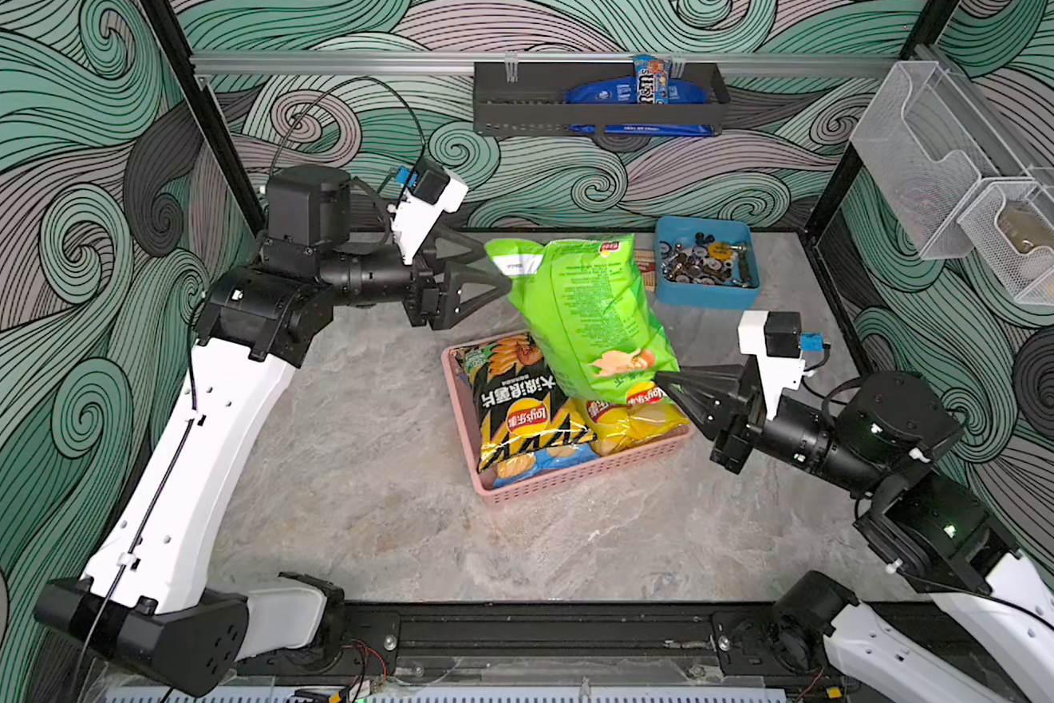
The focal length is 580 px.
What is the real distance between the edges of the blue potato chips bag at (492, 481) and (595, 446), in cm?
16.1
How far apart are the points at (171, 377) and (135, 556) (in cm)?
65.8
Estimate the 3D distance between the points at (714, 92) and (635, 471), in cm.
62.7
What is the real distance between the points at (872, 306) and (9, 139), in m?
1.33
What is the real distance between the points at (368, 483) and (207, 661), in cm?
47.2
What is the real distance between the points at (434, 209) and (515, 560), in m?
0.55
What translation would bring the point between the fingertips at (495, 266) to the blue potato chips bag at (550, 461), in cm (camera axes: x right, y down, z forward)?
7.5, 28.5, 25.2
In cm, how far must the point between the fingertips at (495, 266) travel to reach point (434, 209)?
10.9
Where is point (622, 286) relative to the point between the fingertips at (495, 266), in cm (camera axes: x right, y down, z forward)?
11.4, 2.0, -10.0
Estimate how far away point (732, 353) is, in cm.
104.4
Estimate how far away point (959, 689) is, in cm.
53.7
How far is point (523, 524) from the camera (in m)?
0.85
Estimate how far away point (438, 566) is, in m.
0.82
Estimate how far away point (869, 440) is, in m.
0.45
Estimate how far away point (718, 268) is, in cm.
116.5
